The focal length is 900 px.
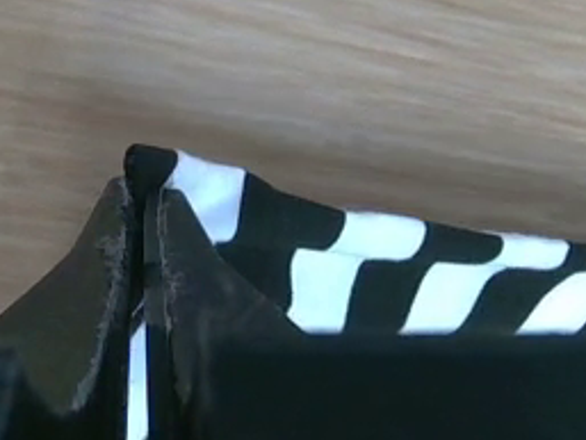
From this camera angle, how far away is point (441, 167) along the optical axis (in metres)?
0.231

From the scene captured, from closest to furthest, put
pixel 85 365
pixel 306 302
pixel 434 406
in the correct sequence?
1. pixel 434 406
2. pixel 85 365
3. pixel 306 302

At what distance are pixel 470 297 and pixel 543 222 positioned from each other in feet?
0.096

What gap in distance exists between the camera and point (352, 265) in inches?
8.84

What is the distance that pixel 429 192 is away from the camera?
0.232 meters

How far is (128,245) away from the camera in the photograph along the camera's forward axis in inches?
4.70

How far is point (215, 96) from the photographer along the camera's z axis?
0.668ft

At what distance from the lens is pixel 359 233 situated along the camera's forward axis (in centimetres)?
22.1

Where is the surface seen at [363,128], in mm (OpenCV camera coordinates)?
(17, -22, 220)

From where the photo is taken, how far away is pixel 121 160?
0.651 feet

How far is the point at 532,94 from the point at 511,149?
15mm

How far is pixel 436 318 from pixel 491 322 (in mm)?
16

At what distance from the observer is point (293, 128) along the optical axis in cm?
21.3

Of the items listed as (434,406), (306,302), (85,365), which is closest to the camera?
(434,406)

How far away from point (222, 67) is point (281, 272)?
2.02 inches

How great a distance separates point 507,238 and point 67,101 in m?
0.116

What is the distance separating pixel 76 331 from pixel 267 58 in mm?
130

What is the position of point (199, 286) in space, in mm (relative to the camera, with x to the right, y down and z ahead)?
(-11, 7, 101)

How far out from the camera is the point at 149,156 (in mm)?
192

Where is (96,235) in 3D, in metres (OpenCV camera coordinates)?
(-0.026, 0.002, 0.119)

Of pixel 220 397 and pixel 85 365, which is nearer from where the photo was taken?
pixel 220 397

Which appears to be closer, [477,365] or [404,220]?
[477,365]

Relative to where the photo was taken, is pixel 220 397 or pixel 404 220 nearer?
pixel 220 397
